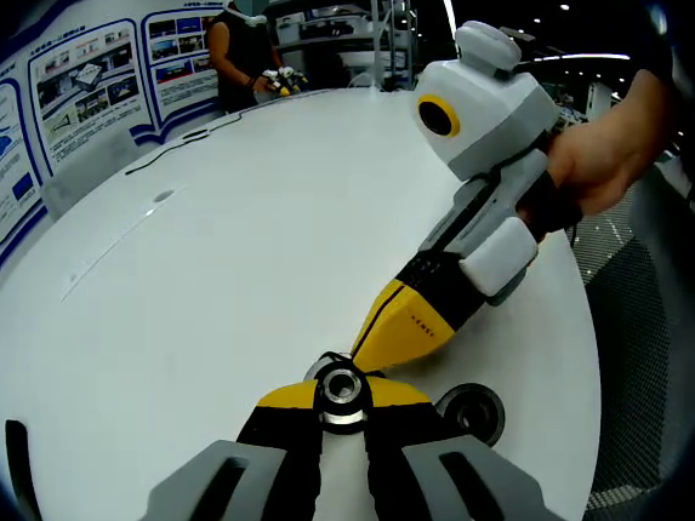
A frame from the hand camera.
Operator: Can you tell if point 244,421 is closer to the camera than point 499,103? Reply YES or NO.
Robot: NO
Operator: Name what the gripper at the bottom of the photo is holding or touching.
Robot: a small round metal ring-like part
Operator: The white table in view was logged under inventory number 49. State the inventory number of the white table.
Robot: 49
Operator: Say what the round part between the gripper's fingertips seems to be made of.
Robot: metal
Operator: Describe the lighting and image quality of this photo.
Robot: The tabletop is brightly lit against a dark background, with wide-angle distortion and some softness in the distance.
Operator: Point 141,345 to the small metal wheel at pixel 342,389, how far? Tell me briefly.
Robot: ~170 mm
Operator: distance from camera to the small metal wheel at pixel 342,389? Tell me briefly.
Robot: I'd say 127 mm.
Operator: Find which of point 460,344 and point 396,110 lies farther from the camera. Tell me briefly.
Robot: Point 396,110, I'd say.
